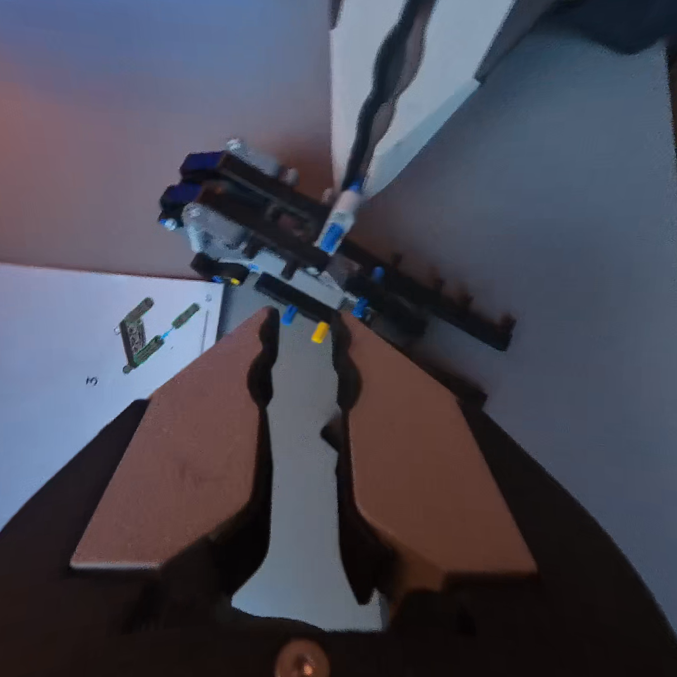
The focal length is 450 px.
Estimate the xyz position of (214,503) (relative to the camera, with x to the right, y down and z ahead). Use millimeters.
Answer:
(-20, 27, 71)

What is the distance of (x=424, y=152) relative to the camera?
9.91 inches

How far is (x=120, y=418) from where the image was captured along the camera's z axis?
0.086 m

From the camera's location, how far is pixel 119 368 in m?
0.207

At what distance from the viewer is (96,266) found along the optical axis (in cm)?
22.1

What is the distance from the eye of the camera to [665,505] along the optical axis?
0.214 meters

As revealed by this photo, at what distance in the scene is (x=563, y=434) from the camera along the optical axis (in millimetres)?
219

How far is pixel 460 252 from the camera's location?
0.782ft

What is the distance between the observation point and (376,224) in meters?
0.239

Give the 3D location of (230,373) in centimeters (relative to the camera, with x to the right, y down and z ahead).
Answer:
(-2.5, 0.8, 10.0)

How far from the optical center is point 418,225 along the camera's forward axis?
240 millimetres

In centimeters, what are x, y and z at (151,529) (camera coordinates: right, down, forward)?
(-2.9, 3.0, 6.6)
